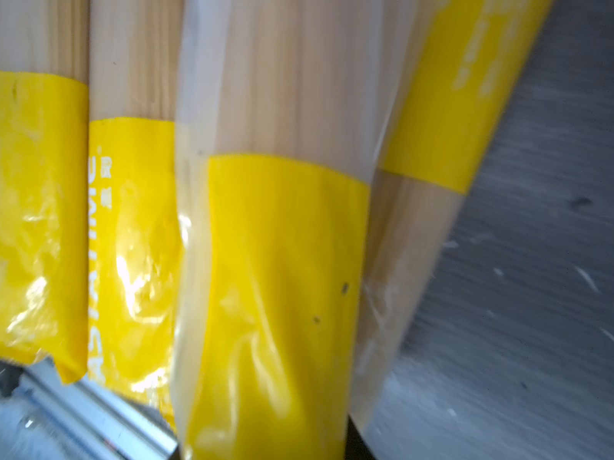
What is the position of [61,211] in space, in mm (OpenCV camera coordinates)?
(-124, -9, 113)

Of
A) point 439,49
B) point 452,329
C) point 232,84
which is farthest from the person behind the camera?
point 452,329

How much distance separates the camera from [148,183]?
11.1 centimetres

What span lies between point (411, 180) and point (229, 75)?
7.3cm

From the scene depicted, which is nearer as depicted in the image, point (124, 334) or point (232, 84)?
point (232, 84)

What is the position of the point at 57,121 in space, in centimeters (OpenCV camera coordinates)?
(-11.8, -4.9, 10.7)

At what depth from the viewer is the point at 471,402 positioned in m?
0.122

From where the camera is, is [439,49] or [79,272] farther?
[79,272]

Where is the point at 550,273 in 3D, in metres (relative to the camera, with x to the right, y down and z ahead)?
(0.089, 0.015, 0.110)

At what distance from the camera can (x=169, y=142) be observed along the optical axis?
0.370ft

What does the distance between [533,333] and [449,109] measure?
87 millimetres

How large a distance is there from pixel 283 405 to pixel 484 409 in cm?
10.7

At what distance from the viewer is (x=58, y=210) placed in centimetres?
11.3

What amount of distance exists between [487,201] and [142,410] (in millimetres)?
235

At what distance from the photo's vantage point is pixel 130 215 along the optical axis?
112mm

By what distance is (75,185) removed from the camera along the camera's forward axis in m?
0.115

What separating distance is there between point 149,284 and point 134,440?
5.57 inches

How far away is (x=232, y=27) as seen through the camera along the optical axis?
0.066m

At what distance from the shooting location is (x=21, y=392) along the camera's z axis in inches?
7.73

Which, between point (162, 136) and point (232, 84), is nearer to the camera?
point (232, 84)

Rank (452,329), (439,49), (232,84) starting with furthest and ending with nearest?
(452,329)
(439,49)
(232,84)

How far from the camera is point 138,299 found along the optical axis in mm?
118

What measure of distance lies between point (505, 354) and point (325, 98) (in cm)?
11.8
